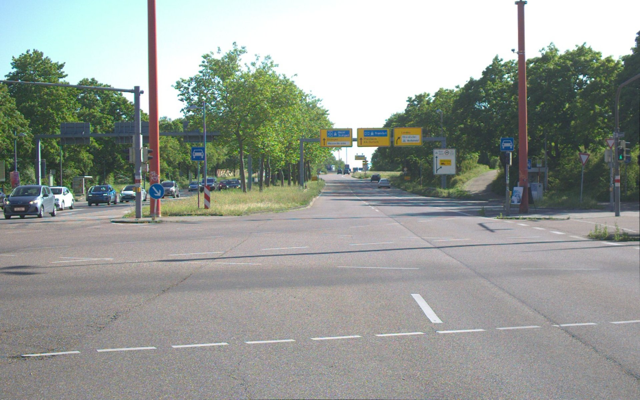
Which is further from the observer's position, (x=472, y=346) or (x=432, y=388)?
(x=472, y=346)

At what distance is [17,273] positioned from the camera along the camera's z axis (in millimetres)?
18969

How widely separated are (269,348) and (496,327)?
2.89 metres

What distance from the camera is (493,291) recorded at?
16145 millimetres

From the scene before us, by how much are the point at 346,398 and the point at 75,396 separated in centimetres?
199

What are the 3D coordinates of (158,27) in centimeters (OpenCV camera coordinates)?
(-670, -702, 4791)

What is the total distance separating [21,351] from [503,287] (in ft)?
26.7

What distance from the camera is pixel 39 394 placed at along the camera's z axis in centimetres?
844

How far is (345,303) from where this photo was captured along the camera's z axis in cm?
1455

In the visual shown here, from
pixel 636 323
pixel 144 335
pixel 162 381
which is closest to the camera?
pixel 162 381

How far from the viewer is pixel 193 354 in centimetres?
1044

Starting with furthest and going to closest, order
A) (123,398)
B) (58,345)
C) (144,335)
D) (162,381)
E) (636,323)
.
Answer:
(636,323) > (144,335) > (58,345) > (162,381) > (123,398)

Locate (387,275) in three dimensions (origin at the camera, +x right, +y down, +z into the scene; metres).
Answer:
(1.13, 1.29, 18.51)

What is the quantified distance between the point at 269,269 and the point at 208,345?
900cm

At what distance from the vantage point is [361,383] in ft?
29.4

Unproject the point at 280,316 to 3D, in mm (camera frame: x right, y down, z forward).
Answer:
(-426, 1384, 13167)

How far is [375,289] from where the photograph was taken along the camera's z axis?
16.2m

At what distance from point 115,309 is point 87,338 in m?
2.41

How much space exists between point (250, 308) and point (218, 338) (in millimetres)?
2457

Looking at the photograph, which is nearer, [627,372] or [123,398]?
[123,398]

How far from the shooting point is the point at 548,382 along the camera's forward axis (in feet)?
29.8

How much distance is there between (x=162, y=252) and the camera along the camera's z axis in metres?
24.4

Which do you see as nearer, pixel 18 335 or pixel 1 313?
pixel 18 335
